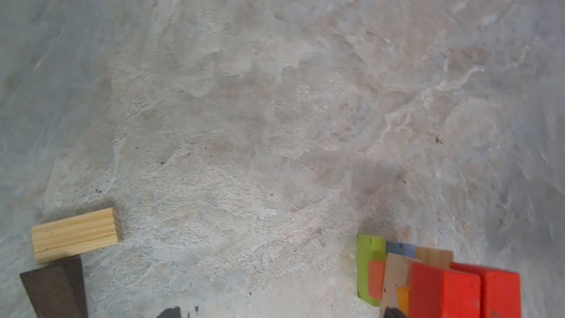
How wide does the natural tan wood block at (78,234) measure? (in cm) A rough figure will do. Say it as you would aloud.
three centimetres
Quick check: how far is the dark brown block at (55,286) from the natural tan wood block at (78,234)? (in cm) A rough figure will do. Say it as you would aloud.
four centimetres
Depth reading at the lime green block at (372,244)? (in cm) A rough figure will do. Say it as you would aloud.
twenty-five centimetres
